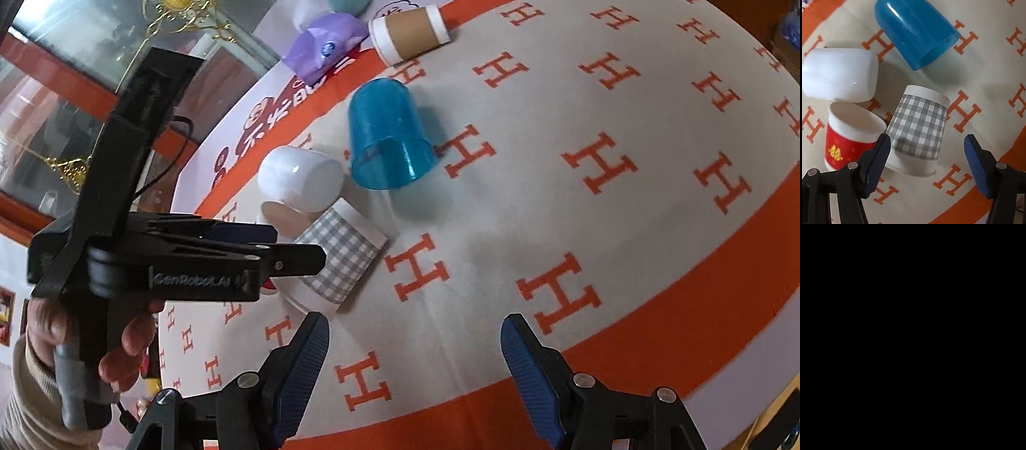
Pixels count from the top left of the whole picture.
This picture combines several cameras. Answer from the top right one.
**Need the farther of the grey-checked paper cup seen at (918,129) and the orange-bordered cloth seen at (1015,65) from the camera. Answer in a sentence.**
Comparing the grey-checked paper cup seen at (918,129) with the orange-bordered cloth seen at (1015,65), the object at greater depth is the orange-bordered cloth.

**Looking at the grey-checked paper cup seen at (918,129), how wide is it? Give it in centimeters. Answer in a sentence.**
The grey-checked paper cup seen at (918,129) has a width of 5.9 centimeters.

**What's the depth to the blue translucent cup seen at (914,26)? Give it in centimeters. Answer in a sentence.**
The distance between the lens and the blue translucent cup seen at (914,26) is 14.6 centimeters.

